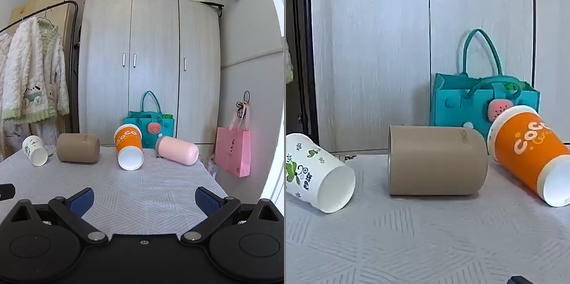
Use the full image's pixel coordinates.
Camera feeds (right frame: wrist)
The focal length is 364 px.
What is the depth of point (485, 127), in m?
0.934
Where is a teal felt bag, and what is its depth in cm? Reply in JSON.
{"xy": [482, 100], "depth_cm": 89.5}
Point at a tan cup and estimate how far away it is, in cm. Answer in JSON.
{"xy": [436, 160], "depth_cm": 36.9}
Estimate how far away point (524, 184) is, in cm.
43.4
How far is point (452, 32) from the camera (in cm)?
100.9
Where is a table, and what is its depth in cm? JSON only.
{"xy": [405, 254], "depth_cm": 30.2}
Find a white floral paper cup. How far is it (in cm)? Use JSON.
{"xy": [309, 173], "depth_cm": 35.2}
